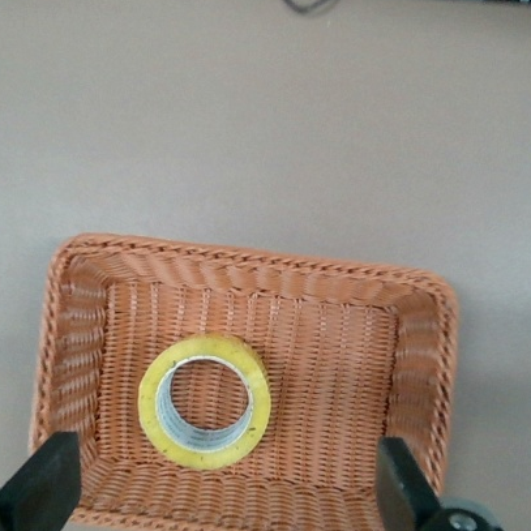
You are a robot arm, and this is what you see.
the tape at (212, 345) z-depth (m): 0.434
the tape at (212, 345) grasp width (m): 0.115
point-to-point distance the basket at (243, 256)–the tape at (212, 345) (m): 0.081
